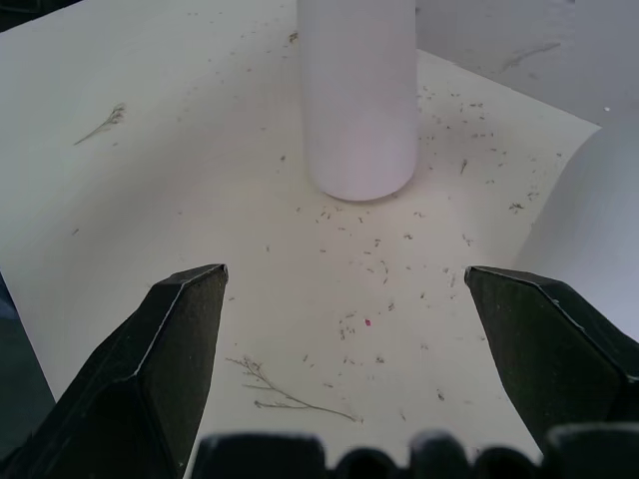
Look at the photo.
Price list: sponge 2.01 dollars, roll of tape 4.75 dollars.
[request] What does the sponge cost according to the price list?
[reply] The sponge costs 2.01 dollars.
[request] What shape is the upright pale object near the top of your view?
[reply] A cylinder
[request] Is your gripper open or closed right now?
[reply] Your gripper is open.
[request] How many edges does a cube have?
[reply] A cube has twelve edges.
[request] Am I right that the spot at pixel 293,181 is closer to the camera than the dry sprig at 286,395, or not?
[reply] no
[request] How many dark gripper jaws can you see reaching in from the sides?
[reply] Two jaws
